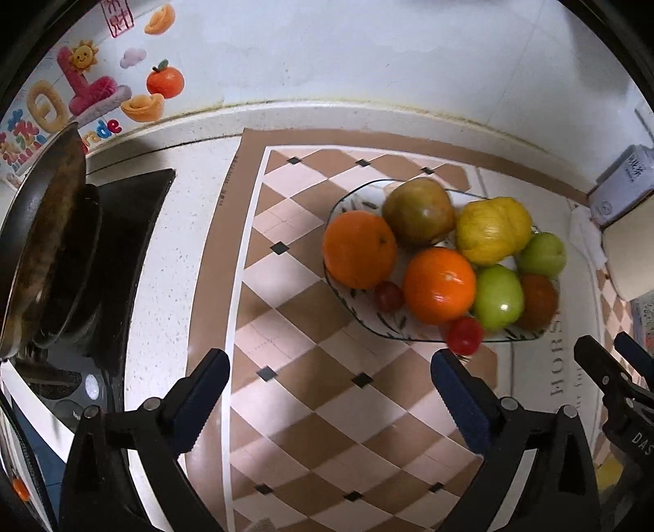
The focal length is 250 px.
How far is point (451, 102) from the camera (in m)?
0.241
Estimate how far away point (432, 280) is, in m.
0.176
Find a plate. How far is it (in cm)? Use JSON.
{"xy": [398, 325], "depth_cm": 20.2}
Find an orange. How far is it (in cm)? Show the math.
Location: (359, 246)
Opposite edges: (353, 288), (366, 211)
Span in pixels = sqrt((366 - 353)**2 + (288 - 211)**2) = 78 px
Physical span ~ 6.0 cm
Depth = focal length * physical span / span in pixels = 250 * 6.0 / 78 = 19.2 cm
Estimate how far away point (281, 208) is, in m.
0.259
